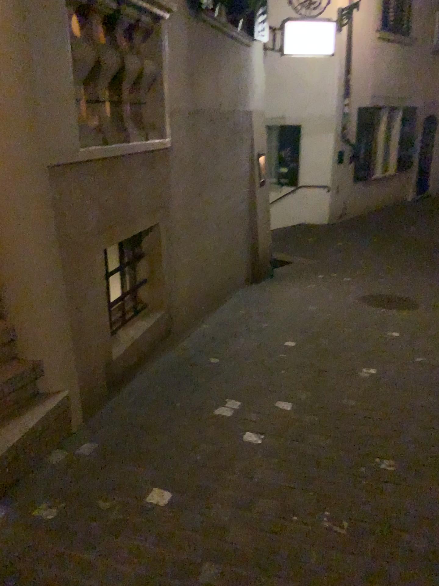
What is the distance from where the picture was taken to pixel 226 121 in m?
4.97

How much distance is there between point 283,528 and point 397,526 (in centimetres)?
49

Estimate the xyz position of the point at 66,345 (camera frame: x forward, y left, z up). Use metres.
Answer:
(2.45, 0.77, -0.30)

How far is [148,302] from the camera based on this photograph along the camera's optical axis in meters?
3.72

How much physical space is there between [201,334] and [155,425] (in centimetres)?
166

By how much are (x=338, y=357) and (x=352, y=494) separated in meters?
1.82

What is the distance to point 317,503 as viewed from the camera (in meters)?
2.13

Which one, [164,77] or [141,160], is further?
[164,77]

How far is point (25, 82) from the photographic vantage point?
204 centimetres

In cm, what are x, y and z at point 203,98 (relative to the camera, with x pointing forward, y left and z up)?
(431, 13, 167)

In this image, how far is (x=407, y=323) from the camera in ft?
16.2

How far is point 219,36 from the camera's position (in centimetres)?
447

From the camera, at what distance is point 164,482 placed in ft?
7.20

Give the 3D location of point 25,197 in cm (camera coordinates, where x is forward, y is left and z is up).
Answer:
(214, 86, 40)

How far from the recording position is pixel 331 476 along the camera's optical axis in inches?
91.9

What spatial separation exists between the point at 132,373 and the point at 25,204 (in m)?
1.57

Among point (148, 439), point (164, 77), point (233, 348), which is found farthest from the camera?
point (233, 348)

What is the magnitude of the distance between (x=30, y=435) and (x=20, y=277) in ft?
2.38

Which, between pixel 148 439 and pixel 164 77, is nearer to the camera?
pixel 148 439

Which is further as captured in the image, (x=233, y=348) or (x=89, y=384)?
(x=233, y=348)

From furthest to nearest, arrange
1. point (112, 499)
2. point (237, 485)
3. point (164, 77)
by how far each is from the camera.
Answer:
1. point (164, 77)
2. point (237, 485)
3. point (112, 499)

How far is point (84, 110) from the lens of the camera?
261 centimetres

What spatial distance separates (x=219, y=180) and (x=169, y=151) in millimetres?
1358
